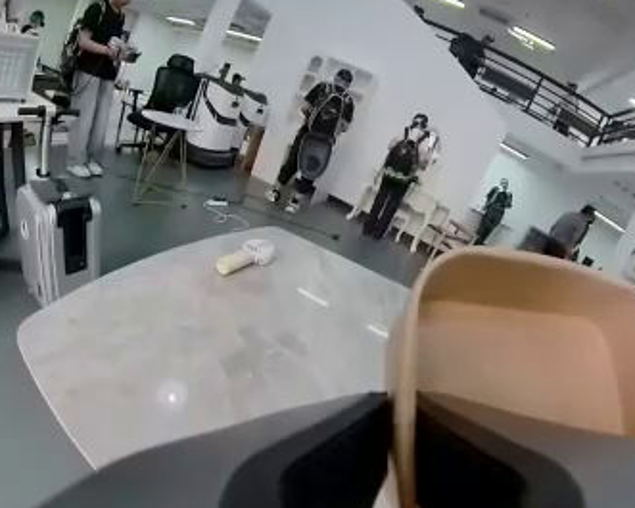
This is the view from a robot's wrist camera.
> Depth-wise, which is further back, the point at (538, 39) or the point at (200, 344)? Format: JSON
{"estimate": "point at (538, 39)"}
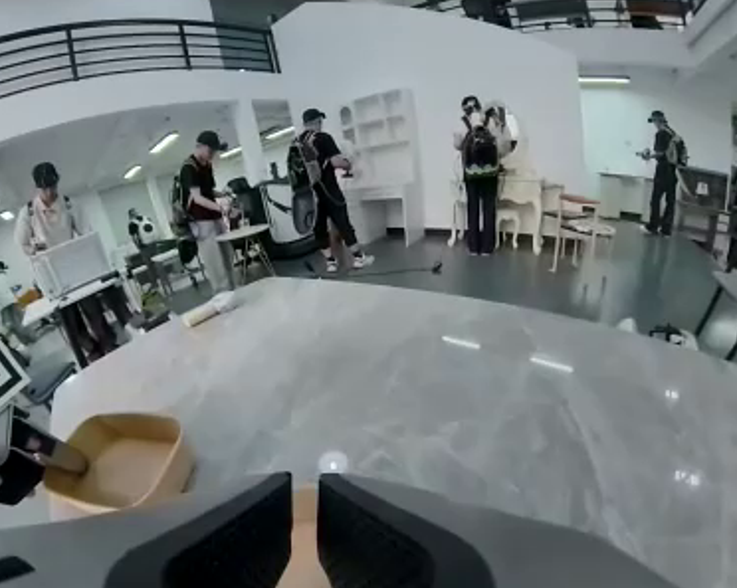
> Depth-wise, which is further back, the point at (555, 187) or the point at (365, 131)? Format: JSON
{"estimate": "point at (365, 131)"}
